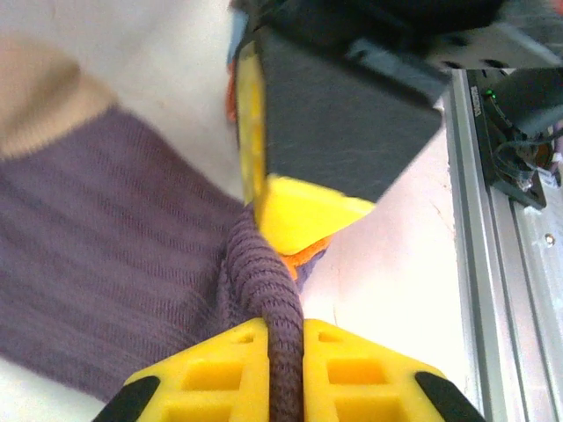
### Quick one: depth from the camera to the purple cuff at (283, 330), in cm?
8.3 centimeters.

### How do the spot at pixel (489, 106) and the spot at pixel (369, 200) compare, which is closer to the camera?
The spot at pixel (369, 200).

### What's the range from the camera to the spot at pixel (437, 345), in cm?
18.0 centimeters.

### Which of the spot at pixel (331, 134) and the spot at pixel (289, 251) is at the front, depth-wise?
The spot at pixel (331, 134).

